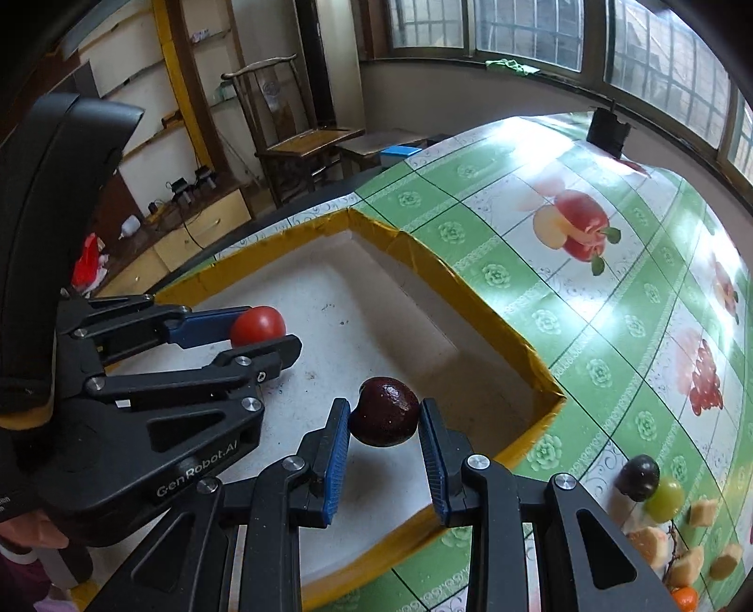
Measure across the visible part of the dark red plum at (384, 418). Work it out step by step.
True span ~ 2.9 cm
Endpoints: (375, 446), (397, 380)
Span in the image = sqrt((397 - 375)**2 + (446 - 380)**2) = 70 px
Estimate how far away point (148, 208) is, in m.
1.24
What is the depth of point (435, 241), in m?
0.21
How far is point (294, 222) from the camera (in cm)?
22.2
